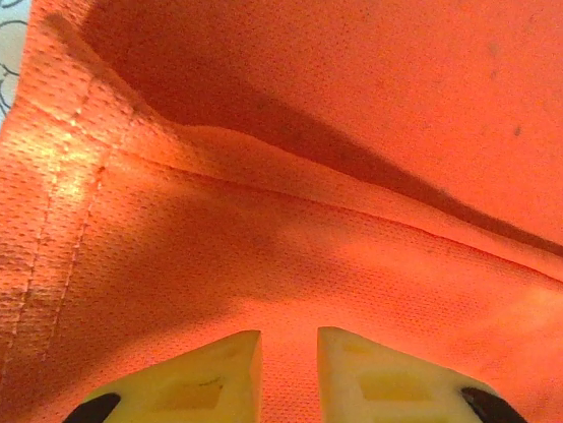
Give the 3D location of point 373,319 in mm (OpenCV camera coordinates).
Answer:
(30, 35, 128)

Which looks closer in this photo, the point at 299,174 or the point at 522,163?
the point at 299,174

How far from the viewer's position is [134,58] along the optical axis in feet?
0.266

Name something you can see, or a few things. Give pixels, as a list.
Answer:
- hemmed mesh cloth [310,112]

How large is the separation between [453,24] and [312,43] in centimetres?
4.5

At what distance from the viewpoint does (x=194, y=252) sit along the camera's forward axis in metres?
0.093

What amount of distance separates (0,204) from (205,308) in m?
0.051

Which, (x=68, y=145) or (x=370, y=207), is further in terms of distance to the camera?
(x=370, y=207)

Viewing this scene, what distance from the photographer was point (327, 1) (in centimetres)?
9.3

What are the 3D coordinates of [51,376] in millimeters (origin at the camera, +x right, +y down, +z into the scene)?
(-52, 37, 89)

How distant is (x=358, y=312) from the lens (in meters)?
0.123

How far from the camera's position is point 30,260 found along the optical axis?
0.250 feet

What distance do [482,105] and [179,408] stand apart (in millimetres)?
119

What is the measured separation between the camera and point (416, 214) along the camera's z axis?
116 millimetres

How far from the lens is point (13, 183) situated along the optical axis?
0.070 meters

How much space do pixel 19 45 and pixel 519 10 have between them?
0.432 ft

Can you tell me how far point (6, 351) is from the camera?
0.266 feet
